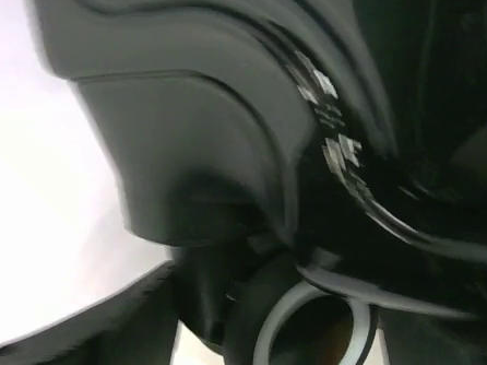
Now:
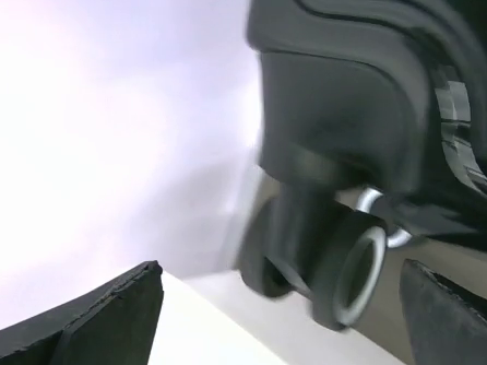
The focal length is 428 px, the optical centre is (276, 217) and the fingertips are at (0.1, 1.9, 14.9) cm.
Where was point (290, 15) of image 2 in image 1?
[81, 23]
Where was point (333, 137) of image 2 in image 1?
[198, 179]
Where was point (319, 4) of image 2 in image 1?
out of view
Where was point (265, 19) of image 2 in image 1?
[58, 35]
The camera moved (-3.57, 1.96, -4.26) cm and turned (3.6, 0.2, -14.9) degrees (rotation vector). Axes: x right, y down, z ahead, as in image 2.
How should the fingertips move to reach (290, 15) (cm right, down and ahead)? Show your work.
In image 1: (81, 23)
Lens distortion: small
Corrected for the turn = (81, 23) rotated by (-3.6, -0.2, 14.9) degrees = (136, 12)
Parallax in x = 136 - 290 = -154 px
Pixels from centre = 136 - 276 = -140 px
Depth = (focal length * move right - pixels from centre * move ahead) / parallax = (428 * (-3.57) - (-140) * (-4.26)) / (-154) = (-1527.96 - 596.4) / (-154) = -2124.36 / (-154) = 13.8 cm
Right of the camera = (x - centre x) * depth / focal length = (290 - 276) * 13.8 / 428 = 0.5 cm
Down from the camera = (y - centre y) * depth / focal length = (15 - 217) * 13.8 / 428 = -6.5 cm
Offset = (right, down, depth) - fingertips = (0.5, -6.5, 13.8) - (0.1, 1.9, 14.9) = (0.4, -8.4, -1.1) cm
Between the fingers? no
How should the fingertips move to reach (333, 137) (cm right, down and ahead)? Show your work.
In image 1: (198, 179)
Lens distortion: small
Corrected for the turn = (198, 179) rotated by (-3.6, -0.2, 14.9) degrees = (206, 187)
Parallax in x = 206 - 333 = -127 px
Pixels from centre = 206 - 276 = -70 px
Depth = (focal length * move right - pixels from centre * move ahead) / parallax = (428 * (-3.57) - (-70) * (-4.26)) / (-127) = (-1527.96 - 298.2) / (-127) = -1826.16 / (-127) = 14.4 cm
Right of the camera = (x - centre x) * depth / focal length = (333 - 276) * 14.4 / 428 = 1.9 cm
Down from the camera = (y - centre y) * depth / focal length = (137 - 217) * 14.4 / 428 = -2.7 cm
Offset = (right, down, depth) - fingertips = (1.9, -2.7, 14.4) - (0.1, 1.9, 14.9) = (1.8, -4.6, -0.5) cm
Between the fingers? no
